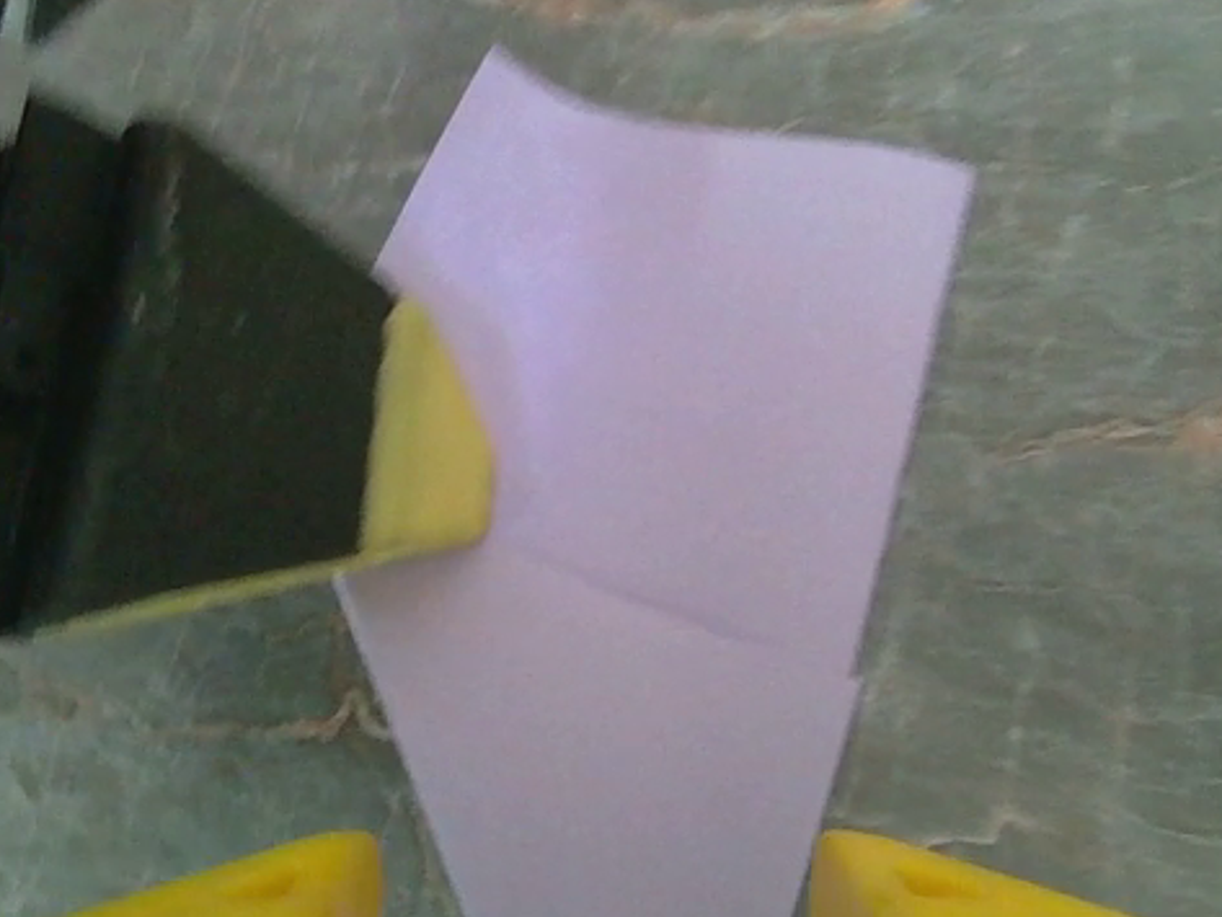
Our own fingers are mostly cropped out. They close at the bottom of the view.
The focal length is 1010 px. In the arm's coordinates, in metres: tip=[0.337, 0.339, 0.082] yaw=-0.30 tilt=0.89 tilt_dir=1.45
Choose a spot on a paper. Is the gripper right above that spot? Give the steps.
Paper: pixel (683, 313)
Going straight down, the gripper lands at: (688, 907)
Error right in the picture ≈ 0.003 m
Error up in the picture ≈ 0.103 m
Picture right, in the arm's axes = (cos(yaw), sin(yaw)) = (cos(-0.30), sin(-0.30)) = (0.955, -0.296)
Picture up, in the arm's axes = (-sin(yaw), cos(yaw)) = (0.296, 0.955)
Move = error right × picture right + error up × picture up = 0.003 × (0.955, -0.296) + 0.103 × (0.296, 0.955) = (0.033, 0.097) m
Target = tip + move = (0.337, 0.339) + (0.033, 0.097) = (0.370, 0.436) m
Length of the move = √(0.033² + 0.097²) = 0.102 m
Lined up (within 0.02 m)? 0.102 ≥ 0.02, so no
